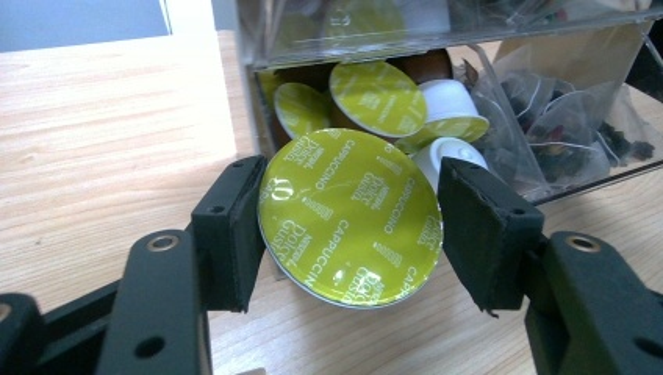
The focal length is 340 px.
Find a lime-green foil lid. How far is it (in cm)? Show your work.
Pixel: (351, 217)
Endpoints: (281, 149), (418, 286)
Size in pixels = sqrt((418 - 281)^2 + (286 - 149)^2) = 194 px
Physical size ≈ 5.2 cm
Distance from the camera = focal length * physical size / size in pixels = 340 * 5.2 / 194 = 9.1 cm
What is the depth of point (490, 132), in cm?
20.0
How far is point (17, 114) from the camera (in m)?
0.301
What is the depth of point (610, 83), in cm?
22.8
